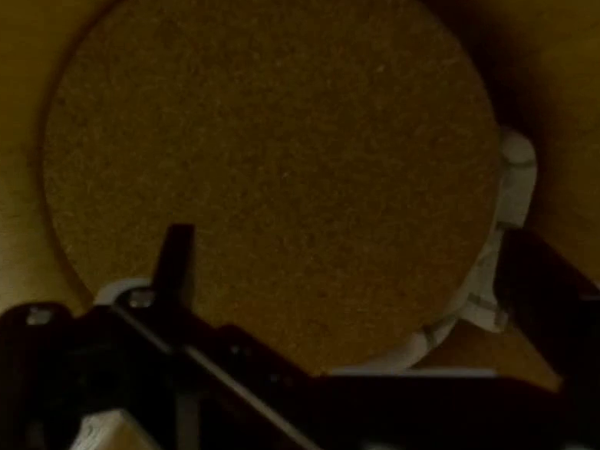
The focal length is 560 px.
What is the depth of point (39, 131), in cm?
23.4
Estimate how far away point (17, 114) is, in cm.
22.1
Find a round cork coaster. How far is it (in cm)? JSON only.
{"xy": [269, 116], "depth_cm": 23.0}
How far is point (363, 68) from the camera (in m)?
0.221
